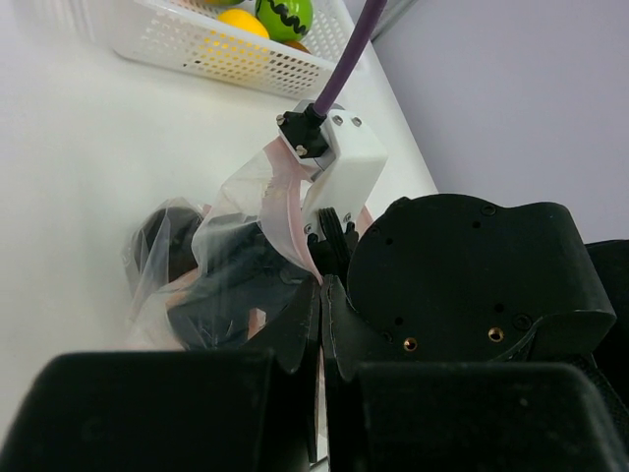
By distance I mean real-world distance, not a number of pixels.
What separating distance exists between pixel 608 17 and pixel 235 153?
597mm

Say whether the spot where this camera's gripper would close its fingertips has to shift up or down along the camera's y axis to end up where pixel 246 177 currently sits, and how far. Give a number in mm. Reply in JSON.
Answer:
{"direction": "up", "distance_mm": 49}

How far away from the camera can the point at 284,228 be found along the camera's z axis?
159 millimetres

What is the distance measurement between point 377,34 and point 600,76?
1.515ft

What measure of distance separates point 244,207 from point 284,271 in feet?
0.12

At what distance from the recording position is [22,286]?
0.27 metres

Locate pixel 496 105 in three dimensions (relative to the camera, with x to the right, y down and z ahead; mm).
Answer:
(323, -239, 695)

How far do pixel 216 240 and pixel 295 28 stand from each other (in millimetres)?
461

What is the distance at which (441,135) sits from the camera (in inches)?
30.38

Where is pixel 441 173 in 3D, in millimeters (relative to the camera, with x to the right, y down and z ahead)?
(247, -127, 775)

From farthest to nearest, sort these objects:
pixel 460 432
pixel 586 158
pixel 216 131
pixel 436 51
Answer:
pixel 436 51, pixel 586 158, pixel 216 131, pixel 460 432

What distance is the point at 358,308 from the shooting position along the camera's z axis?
0.11 metres

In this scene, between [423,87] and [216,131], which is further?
[423,87]

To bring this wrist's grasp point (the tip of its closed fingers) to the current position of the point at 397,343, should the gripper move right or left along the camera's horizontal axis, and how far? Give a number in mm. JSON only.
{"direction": "right", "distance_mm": 20}

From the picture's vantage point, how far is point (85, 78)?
14.44 inches

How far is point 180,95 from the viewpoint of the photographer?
43.3 cm

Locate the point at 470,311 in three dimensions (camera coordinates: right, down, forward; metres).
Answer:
(0.041, 0.020, 0.104)

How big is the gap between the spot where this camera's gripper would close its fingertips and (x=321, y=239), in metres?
0.05

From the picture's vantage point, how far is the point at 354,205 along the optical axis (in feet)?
0.69

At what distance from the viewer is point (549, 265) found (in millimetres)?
103

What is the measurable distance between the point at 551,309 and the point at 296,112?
139mm

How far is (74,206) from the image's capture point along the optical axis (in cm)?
31.2

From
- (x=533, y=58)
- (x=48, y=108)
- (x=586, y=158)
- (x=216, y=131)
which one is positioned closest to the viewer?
(x=48, y=108)

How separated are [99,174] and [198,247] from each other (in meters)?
0.21

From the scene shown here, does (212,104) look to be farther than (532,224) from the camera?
Yes

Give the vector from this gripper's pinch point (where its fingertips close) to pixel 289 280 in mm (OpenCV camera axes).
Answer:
(-14, 1, 23)
